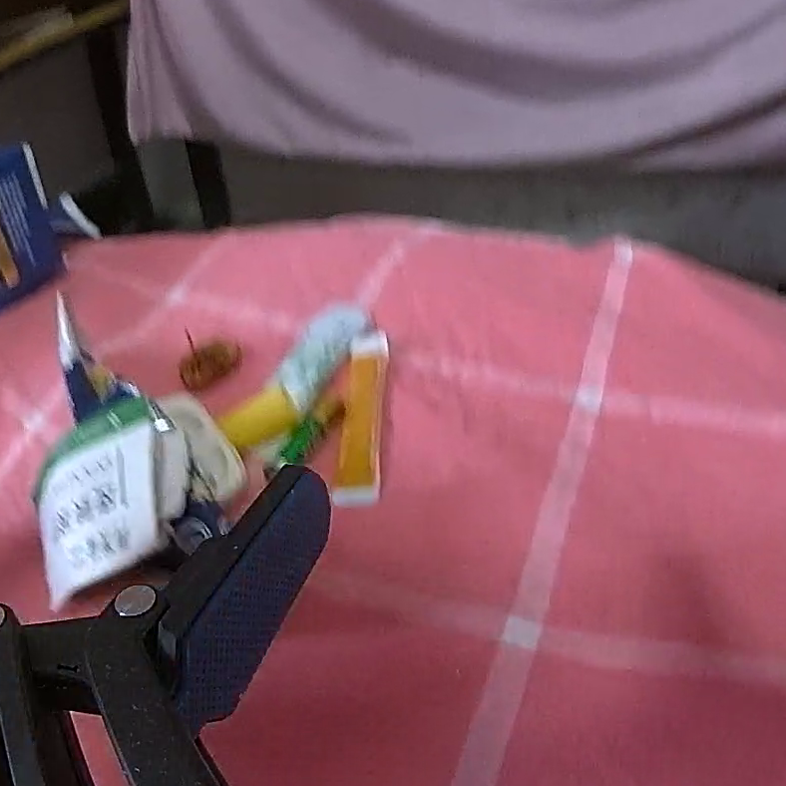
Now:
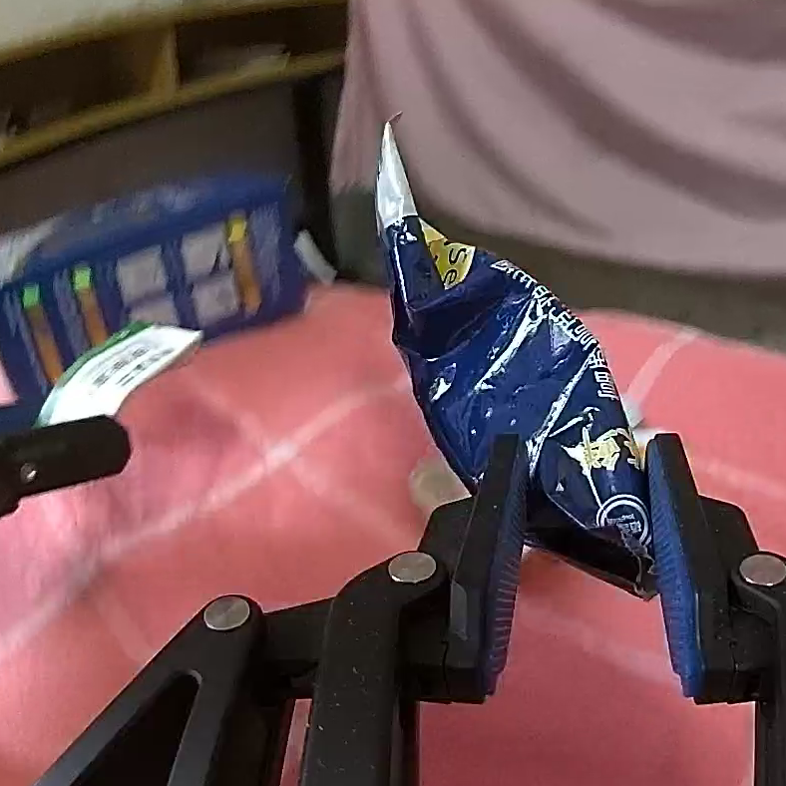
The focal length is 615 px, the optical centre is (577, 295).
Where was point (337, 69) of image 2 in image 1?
[123, 17]
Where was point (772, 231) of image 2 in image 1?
[570, 115]
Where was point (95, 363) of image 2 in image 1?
moved
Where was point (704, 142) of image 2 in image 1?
[491, 33]
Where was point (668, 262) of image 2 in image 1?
[468, 160]
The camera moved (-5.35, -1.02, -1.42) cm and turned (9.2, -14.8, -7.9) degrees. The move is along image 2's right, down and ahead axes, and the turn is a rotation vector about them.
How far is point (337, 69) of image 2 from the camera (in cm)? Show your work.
In image 1: (123, 17)
Lens distortion: too large to triangulate
Depth by eye ≈ 107.5 cm
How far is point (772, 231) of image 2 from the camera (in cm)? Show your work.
In image 1: (570, 115)
Lens distortion: too large to triangulate
Depth by eye ≈ 95.8 cm
